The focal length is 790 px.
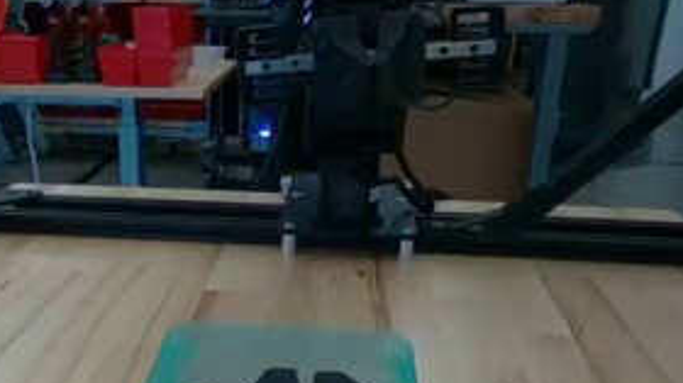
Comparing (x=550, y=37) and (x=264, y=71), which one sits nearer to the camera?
(x=264, y=71)

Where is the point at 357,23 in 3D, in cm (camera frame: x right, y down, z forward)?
(0.8, -11.5, 56.8)

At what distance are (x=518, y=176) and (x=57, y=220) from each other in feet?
6.433

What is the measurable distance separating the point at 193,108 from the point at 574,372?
2.475 m

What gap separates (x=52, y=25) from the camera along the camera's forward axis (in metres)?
2.284

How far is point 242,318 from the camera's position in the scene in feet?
1.912

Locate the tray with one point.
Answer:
[276,359]

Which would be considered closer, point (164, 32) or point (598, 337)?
point (598, 337)

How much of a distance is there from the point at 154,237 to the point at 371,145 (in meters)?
0.223

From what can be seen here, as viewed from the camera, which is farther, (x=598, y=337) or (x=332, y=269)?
(x=332, y=269)

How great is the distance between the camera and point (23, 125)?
346.1 cm

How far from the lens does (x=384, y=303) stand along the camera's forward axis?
2.050 ft

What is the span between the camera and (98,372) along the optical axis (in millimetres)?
488

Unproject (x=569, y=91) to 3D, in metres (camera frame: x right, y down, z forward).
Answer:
(0.689, -0.299, 2.580)

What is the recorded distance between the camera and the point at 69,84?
7.329ft

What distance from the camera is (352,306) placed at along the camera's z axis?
616mm

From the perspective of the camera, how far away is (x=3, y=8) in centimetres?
232.2

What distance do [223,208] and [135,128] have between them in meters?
1.770
